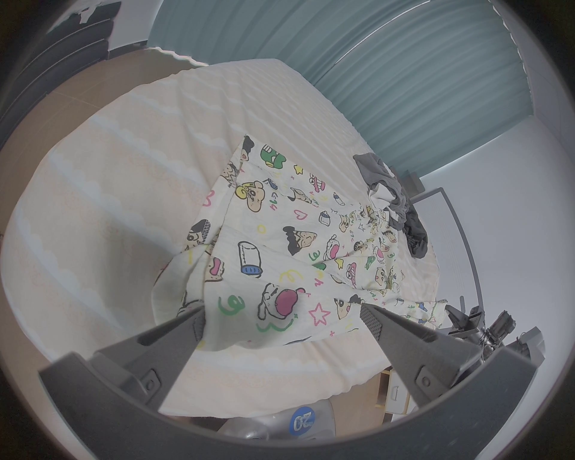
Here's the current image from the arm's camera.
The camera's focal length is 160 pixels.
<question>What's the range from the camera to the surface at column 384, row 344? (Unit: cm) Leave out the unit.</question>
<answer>6.3</answer>
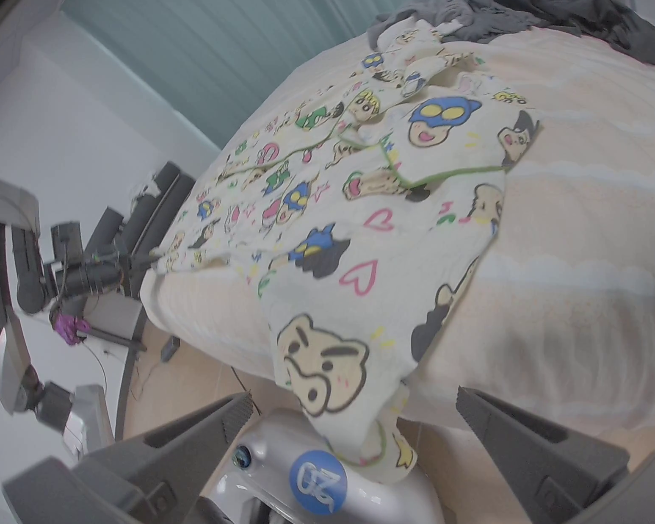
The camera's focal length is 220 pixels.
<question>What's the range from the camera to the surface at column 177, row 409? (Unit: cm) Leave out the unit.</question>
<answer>86.0</answer>
